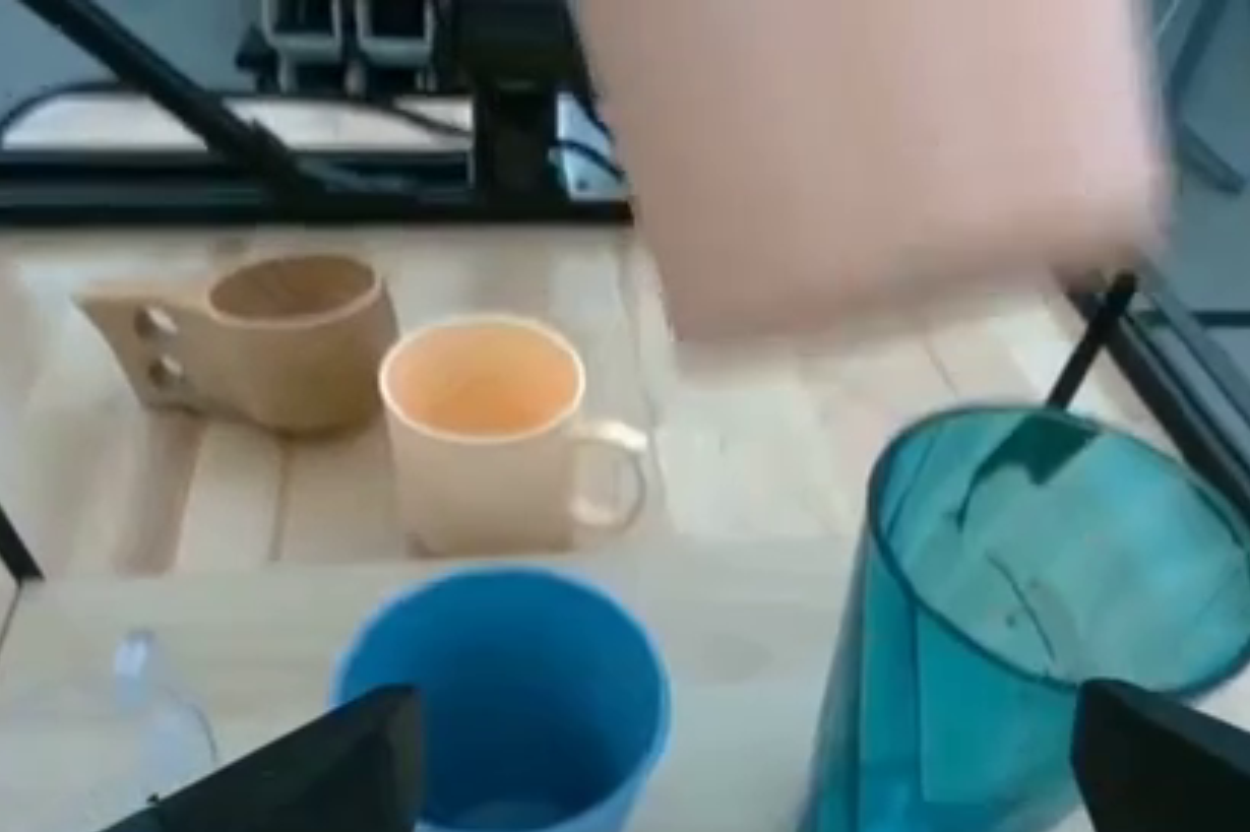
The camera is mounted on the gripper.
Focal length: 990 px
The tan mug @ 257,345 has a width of 3.1 in.
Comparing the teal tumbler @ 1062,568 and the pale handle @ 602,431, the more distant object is the pale handle.
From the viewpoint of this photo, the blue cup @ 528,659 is 11.2 in away.
